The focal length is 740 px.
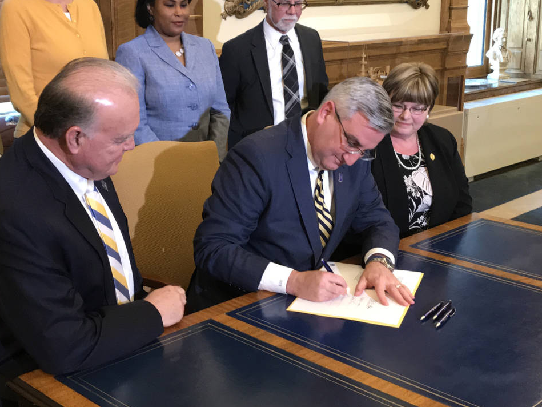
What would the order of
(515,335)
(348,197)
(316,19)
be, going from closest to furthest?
1. (515,335)
2. (348,197)
3. (316,19)

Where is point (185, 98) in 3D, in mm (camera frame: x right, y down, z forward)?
(-360, -443, 3117)

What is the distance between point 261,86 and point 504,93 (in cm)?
448

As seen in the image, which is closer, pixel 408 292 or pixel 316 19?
pixel 408 292

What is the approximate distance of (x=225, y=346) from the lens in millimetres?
1626

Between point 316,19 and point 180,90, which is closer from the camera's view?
point 180,90

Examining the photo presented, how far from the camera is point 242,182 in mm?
2172

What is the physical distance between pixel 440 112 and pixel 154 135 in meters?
3.51

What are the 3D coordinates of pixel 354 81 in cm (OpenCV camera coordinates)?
(24, -35, 213)

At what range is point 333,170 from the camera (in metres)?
2.26

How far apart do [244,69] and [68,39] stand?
1008 millimetres

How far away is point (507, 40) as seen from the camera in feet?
26.6

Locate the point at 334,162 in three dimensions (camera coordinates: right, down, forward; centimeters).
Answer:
(19, -12, 218)

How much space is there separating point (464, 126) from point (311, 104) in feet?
10.2

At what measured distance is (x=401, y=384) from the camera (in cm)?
148

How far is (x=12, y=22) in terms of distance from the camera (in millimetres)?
2650

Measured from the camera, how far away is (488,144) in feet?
22.1

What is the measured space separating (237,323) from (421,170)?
1375mm

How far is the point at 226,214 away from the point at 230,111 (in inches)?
53.9

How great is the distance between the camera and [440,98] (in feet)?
20.8

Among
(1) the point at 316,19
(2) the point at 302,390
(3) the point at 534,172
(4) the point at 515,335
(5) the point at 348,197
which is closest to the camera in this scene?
(2) the point at 302,390

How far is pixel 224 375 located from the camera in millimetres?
1494

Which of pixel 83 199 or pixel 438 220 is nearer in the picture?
pixel 83 199
